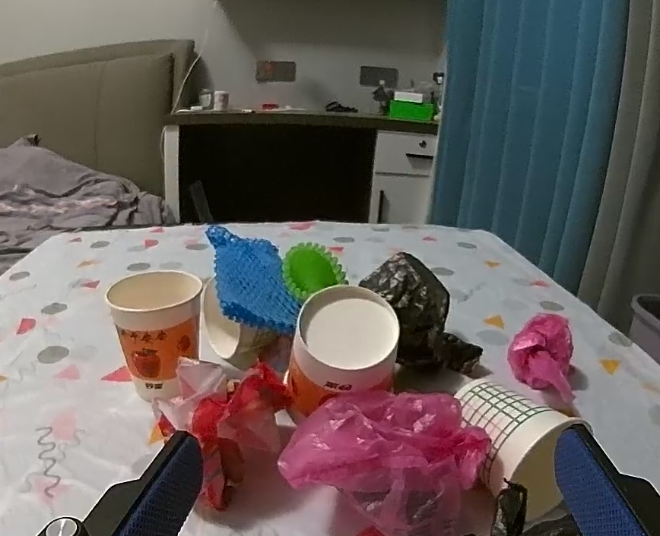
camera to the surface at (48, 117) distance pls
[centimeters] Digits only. 160.5
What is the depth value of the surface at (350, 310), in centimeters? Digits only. 25.0
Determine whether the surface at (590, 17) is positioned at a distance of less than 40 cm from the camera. No
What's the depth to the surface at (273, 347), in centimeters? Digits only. 35.0
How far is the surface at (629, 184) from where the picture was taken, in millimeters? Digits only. 593
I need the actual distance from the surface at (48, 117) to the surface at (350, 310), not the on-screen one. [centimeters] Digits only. 193.2
